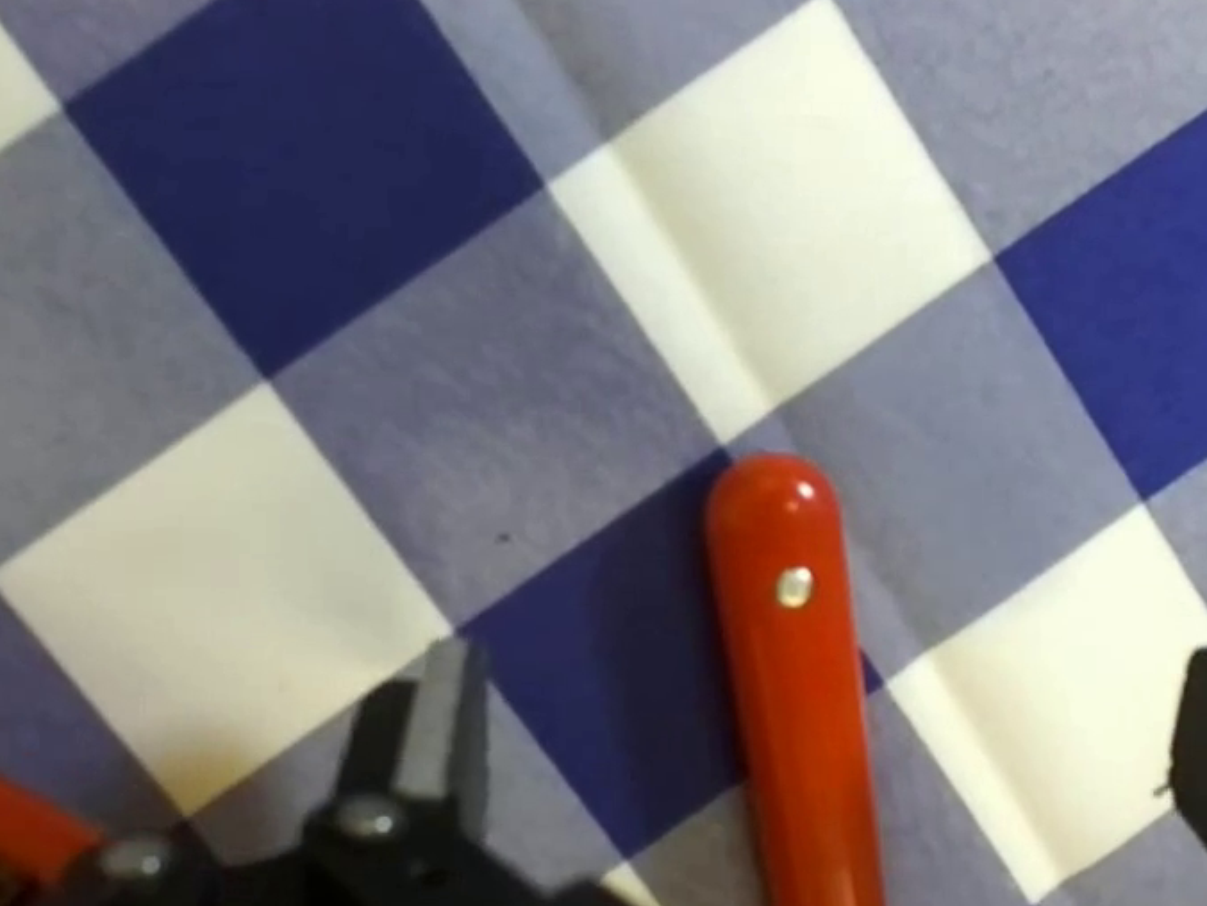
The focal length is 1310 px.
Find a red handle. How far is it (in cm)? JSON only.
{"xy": [775, 520], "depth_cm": 16.5}
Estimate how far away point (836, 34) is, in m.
0.17
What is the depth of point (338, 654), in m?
0.17
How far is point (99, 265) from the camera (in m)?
0.16
